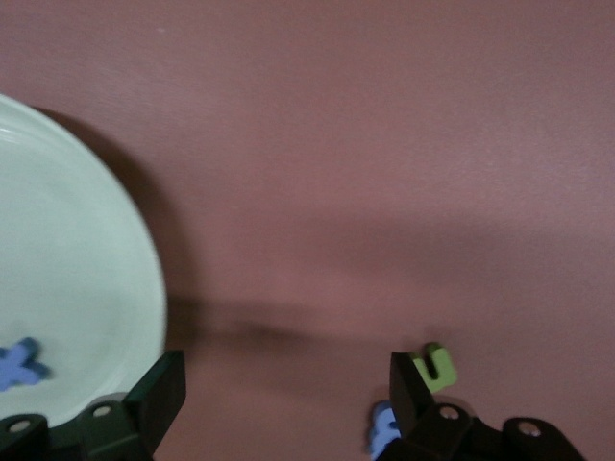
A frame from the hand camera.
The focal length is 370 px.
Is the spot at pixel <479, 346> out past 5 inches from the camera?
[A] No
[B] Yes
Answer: [B]
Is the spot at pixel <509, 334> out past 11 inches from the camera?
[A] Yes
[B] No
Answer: [B]
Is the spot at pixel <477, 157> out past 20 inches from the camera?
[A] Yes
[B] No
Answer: [B]
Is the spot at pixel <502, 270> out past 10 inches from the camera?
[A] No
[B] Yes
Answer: [A]
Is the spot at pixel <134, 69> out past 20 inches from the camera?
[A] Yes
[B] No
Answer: [B]
